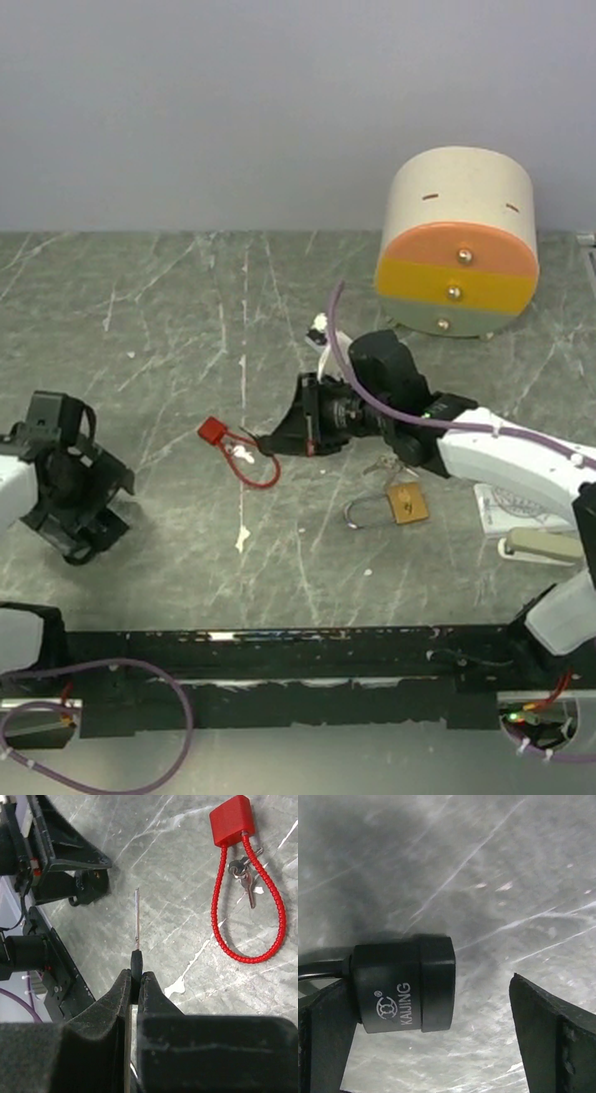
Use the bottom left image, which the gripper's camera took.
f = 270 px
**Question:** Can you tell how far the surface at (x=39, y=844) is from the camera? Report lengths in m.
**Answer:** 0.27 m

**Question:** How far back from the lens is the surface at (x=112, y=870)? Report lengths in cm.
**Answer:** 36 cm

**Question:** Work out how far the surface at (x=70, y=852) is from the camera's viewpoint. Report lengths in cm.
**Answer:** 30 cm

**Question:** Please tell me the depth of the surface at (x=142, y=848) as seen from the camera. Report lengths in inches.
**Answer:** 13 in

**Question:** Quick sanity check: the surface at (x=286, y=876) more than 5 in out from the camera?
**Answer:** yes

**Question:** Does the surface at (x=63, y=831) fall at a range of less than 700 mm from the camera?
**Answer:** yes

